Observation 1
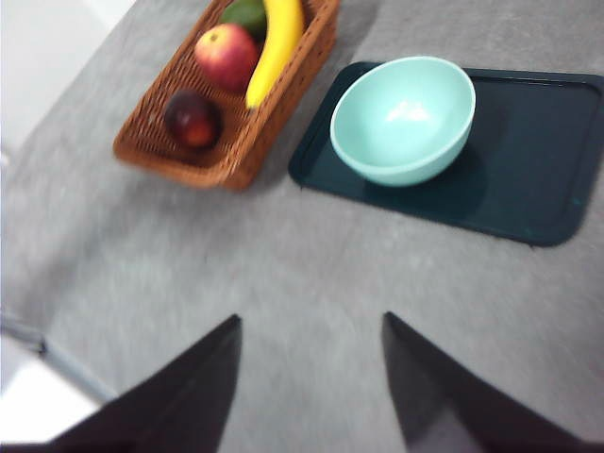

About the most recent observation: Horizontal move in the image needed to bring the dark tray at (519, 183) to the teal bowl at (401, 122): left.
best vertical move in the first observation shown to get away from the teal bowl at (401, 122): down
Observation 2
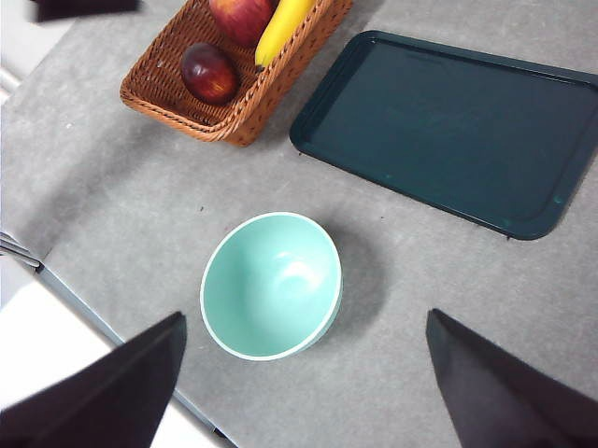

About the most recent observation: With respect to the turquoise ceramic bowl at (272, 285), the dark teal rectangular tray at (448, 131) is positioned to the right in the frame.
